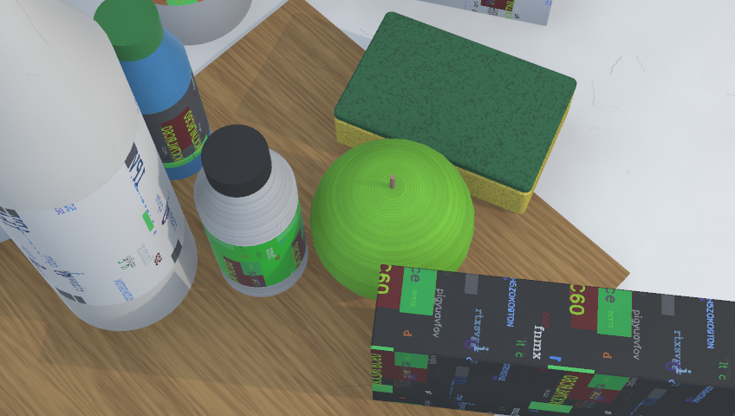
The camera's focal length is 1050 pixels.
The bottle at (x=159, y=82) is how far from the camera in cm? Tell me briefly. 50.3 cm from the camera.
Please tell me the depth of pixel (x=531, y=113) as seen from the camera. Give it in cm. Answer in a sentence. Pixel (x=531, y=113) sits about 56.1 cm away.
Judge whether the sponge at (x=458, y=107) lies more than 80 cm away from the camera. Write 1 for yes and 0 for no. 0
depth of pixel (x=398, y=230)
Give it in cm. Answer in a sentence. The camera is 49.1 cm from pixel (x=398, y=230).
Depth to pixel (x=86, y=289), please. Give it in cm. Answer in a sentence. It's about 49.2 cm away.
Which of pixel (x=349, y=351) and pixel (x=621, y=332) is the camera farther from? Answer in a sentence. I'd go with pixel (x=349, y=351).
